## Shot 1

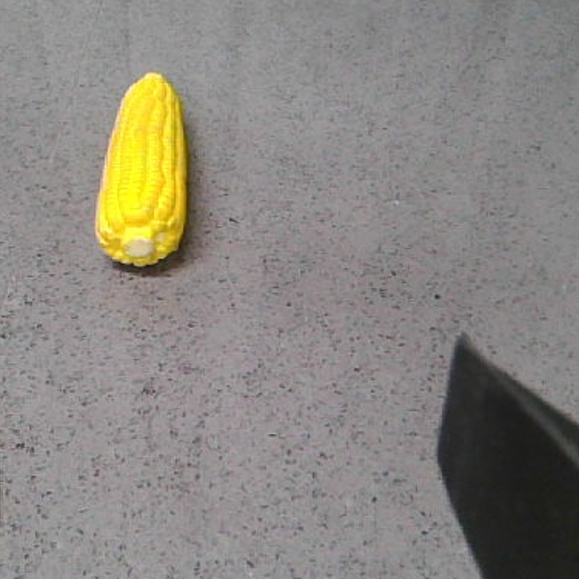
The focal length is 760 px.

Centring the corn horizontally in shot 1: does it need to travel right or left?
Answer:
right
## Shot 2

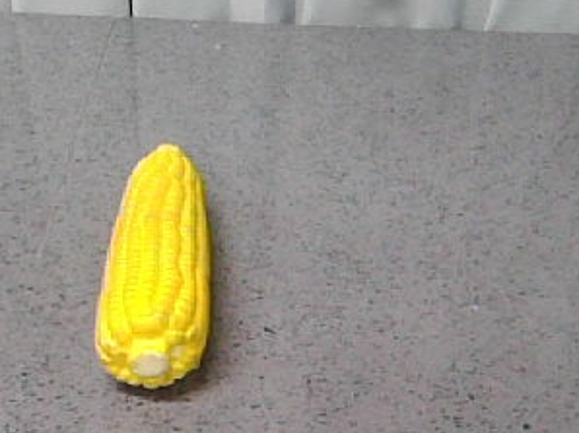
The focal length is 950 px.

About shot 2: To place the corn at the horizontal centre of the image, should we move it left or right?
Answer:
right
